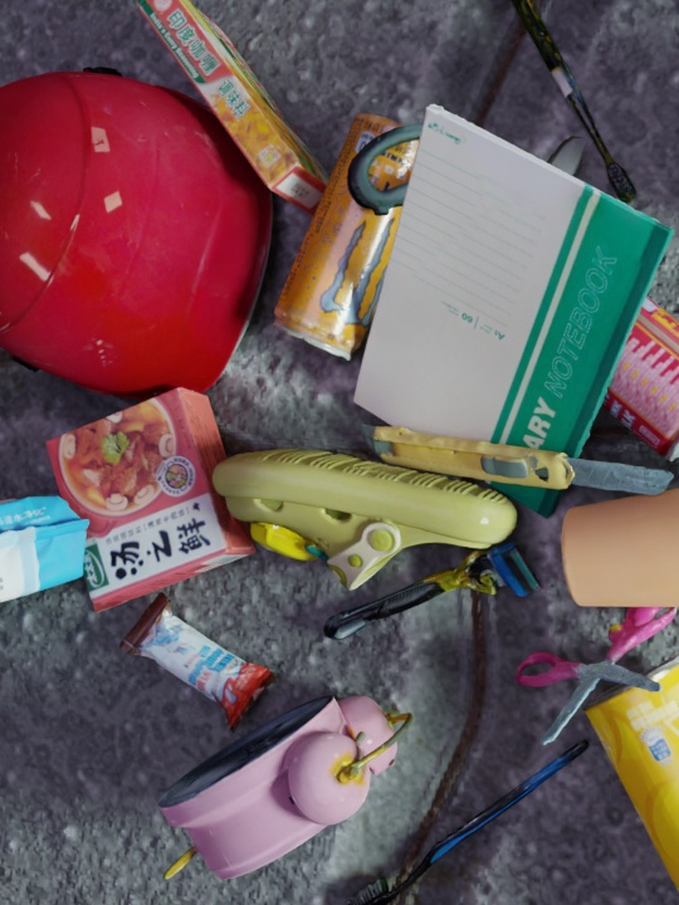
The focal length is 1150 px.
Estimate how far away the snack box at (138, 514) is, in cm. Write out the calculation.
Opposite edges: (118, 410), (173, 585)
Physical size parallel to the image plane: about 12.0 cm
Apparent size = sqrt((173 - 118)^2 + (585 - 410)^2) = 183 px
Depth = focal length * physical size / apparent size = 1150 * 12.0 / 183 = 75.4 cm
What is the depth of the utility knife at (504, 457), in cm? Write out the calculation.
Opposite edges: (371, 441), (668, 487)
Physical size parallel to the image plane: about 18.0 cm
Apparent size = sqrt((668 - 371)^2 + (487 - 441)^2) = 301 px
Depth = focal length * physical size / apparent size = 1150 * 18.0 / 301 = 68.8 cm
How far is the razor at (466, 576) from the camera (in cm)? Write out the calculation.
Opposite edges: (322, 633), (528, 564)
Physical size parallel to the image plane: about 13.5 cm
Apparent size = sqrt((528 - 322)^2 + (633 - 564)^2) = 217 px
Depth = focal length * physical size / apparent size = 1150 * 13.5 / 217 = 71.5 cm
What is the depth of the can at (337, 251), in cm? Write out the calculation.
Opposite edges: (396, 122), (309, 343)
Physical size parallel to the image plane: about 14.9 cm
Apparent size = sqrt((396 - 309)^2 + (343 - 122)^2) = 238 px
Depth = focal length * physical size / apparent size = 1150 * 14.9 / 238 = 72.0 cm
